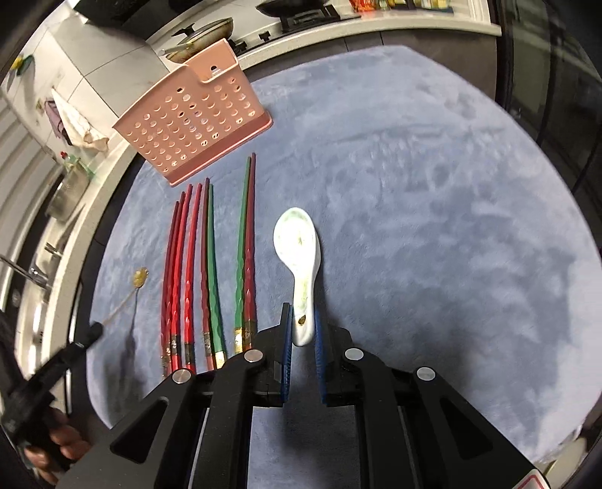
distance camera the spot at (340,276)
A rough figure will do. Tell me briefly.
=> Around 16 cm.
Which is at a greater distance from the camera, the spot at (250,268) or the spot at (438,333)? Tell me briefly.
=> The spot at (250,268), by depth.
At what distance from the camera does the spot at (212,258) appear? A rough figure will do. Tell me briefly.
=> Looks like 21 cm.
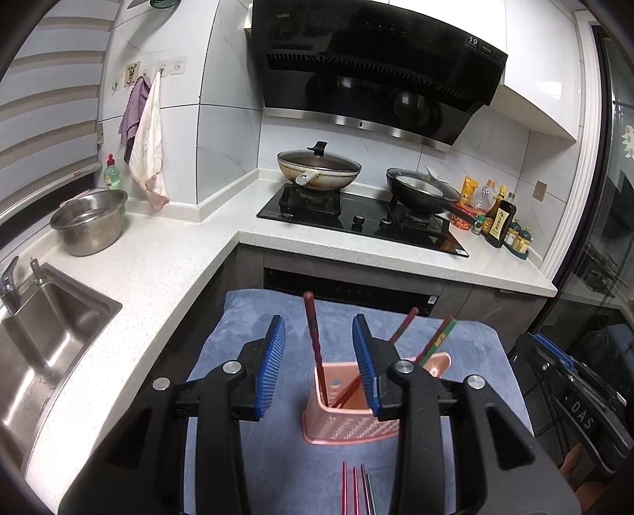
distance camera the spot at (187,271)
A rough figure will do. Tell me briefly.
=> Around 49 cm.
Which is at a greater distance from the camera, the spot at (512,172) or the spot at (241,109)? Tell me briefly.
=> The spot at (512,172), by depth.
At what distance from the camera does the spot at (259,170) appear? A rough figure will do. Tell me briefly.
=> Looks like 116 cm.
